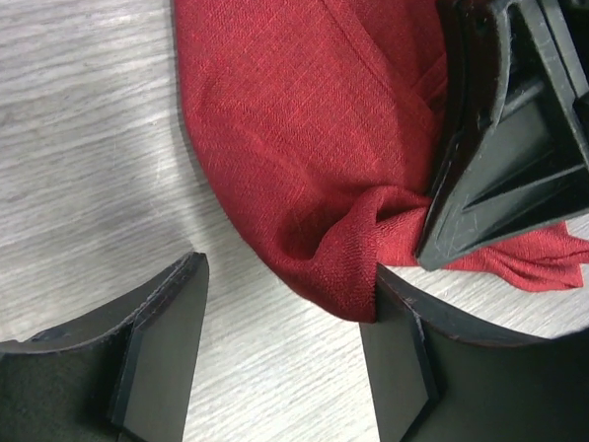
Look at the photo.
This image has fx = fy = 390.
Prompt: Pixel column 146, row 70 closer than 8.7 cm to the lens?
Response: nope

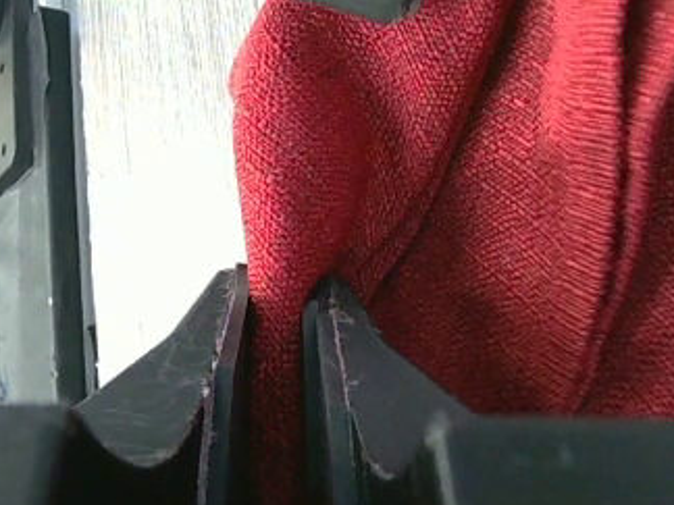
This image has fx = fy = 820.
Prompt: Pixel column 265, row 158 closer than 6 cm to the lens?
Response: nope

